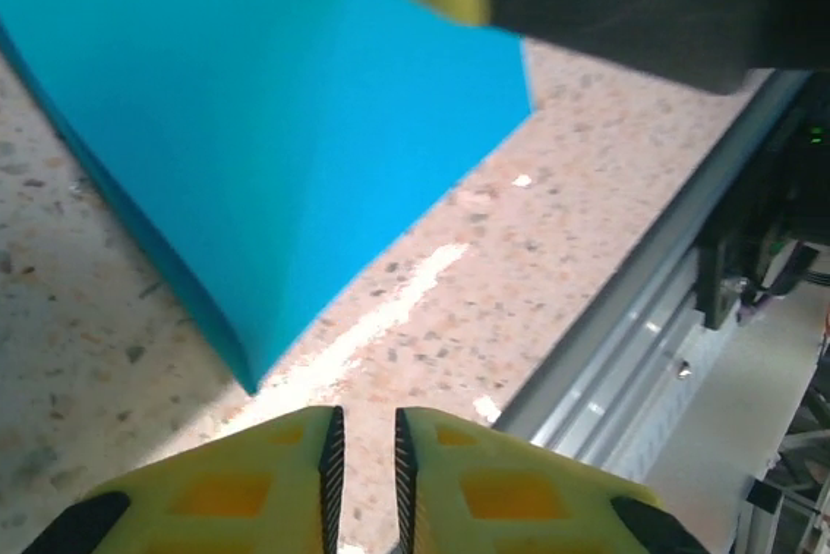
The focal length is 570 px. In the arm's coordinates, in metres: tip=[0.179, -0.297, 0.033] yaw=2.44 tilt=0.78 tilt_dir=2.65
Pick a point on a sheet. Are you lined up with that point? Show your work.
Sheet: pixel (261, 123)
Spot straight below the gripper: (281, 372)
Gap right in the picture ≈ -0.001 m
Gap up in the picture ≈ 0.048 m
Picture right, in the arm's axes = (cos(yaw), sin(yaw)) = (cos(2.44), sin(2.44)) = (-0.764, 0.645)
Picture up, in the arm's axes = (-sin(yaw), cos(yaw)) = (-0.645, -0.764)
Move = gap right * picture right + gap up * picture up = -0.001 * (-0.764, 0.645) + 0.048 * (-0.645, -0.764) = (-0.030, -0.037) m
Goal = tip + move = (0.179, -0.297) + (-0.030, -0.037) = (0.149, -0.334) m
Distance to move = sqrt((-0.030)^2 + (-0.037)^2) = 0.048 m
Lined up (within 0.02 m)? 0.048 >= 0.02, so no
